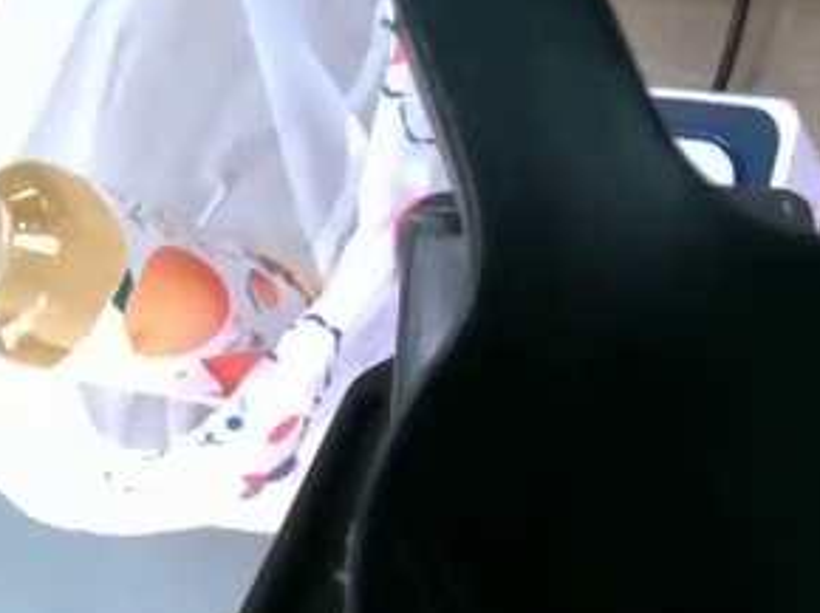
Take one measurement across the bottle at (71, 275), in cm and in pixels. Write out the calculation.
Physical size ≈ 6.0 cm
Edge pixels: (30, 366), (107, 196)
Apparent size = sqrt((107 - 30)^2 + (366 - 196)^2) = 187 px
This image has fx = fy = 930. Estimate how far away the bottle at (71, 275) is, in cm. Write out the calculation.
Depth = focal length * physical size / apparent size = 930 * 6.0 / 187 = 29.8 cm
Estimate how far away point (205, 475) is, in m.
0.318
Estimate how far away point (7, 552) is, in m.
1.516
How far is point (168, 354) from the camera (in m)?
0.323
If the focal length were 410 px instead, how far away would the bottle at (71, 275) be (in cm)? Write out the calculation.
Depth = focal length * physical size / apparent size = 410 * 6.0 / 187 = 13.2 cm
